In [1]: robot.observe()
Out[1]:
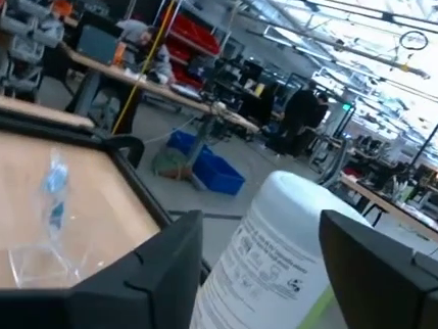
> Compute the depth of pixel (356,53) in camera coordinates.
4.78 m
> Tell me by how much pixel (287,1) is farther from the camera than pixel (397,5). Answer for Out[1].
0.95 m
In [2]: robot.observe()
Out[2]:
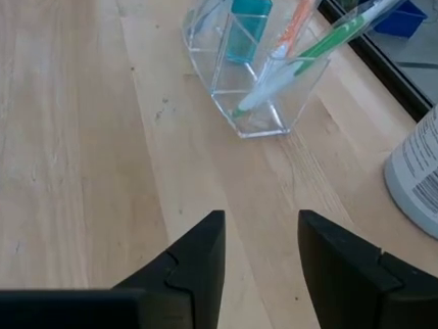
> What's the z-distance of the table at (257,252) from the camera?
0.21 m
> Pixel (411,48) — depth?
2.67 m
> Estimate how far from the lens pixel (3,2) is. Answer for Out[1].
1.78 m
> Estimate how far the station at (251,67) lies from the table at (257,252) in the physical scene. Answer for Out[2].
0.21 m
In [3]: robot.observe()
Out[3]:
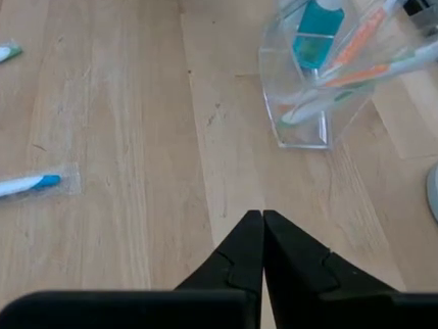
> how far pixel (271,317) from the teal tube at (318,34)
0.24 m
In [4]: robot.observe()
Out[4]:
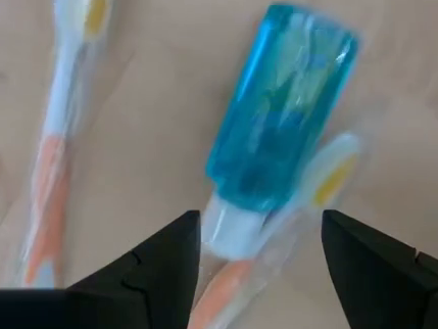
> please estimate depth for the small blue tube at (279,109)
0.13 m
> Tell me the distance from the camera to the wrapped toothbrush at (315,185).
0.15 m
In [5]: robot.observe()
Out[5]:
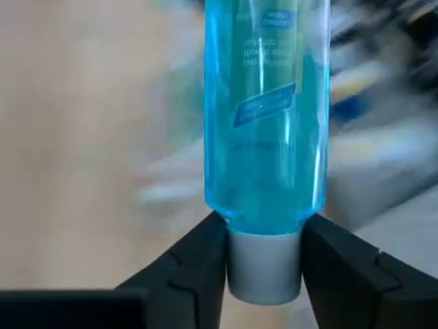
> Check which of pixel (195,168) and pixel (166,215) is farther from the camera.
pixel (195,168)
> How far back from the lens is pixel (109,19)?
0.37 m
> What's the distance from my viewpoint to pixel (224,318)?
0.24 m
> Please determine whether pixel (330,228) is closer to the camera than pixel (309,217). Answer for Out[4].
yes
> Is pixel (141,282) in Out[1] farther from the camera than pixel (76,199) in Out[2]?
no
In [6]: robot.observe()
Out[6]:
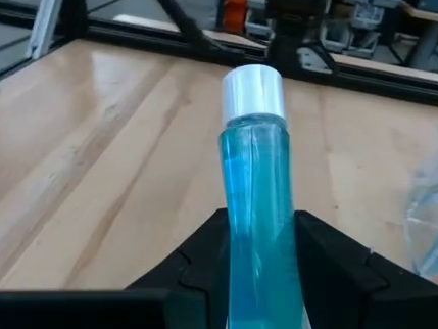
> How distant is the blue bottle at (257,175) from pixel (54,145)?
0.30 m
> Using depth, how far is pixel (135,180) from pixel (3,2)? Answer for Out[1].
1.76 m
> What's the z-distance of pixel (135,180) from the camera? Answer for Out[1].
0.62 m
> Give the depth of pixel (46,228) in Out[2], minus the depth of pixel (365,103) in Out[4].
0.05 m
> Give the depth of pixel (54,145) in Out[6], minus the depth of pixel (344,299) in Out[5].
0.27 m
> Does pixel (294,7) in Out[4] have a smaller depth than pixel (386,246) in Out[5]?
yes
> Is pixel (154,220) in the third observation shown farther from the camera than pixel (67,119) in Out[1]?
no
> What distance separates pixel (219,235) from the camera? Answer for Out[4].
0.14 m
